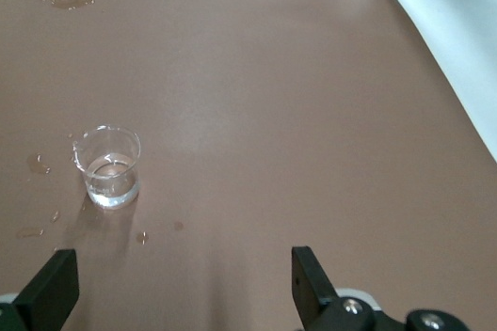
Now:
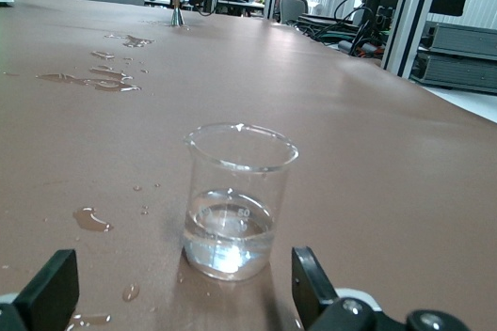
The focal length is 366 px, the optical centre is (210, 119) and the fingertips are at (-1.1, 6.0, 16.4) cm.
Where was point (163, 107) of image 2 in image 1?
[110, 32]
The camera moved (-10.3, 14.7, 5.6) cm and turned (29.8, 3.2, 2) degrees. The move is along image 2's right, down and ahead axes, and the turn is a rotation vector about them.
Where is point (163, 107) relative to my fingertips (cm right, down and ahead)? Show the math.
Match in image 1: (110, 32)
Lens distortion: small
Corrected for the turn = (110, 32) rotated by (-29.8, -3.2, -2) degrees = (86, 231)
Parallax in y = 231 − 107 = 124 px
Pixels from centre = 231 − 119 = 112 px
Depth = (focal length × move down − pixels from centre × move ahead) / parallax = (366 × 14.7 − 112 × 5.6) / 124 = (5380.2 − 627.2) / 124 = 4753 / 124 = 38.3 cm
Right of the camera = (x − centre x) × depth / focal length = (163 − 210) × 38.3 / 366 = -4.9 cm
Down from the camera = (y − centre y) × depth / focal length = (107 − 119) × 38.3 / 366 = -1.3 cm
Offset = (right, down, depth) − fingertips = (-4.9, -1.3, 38.3) − (-1.1, 6.0, 16.4) = (-3.8, -7.3, 21.9) cm
Between the fingers? no
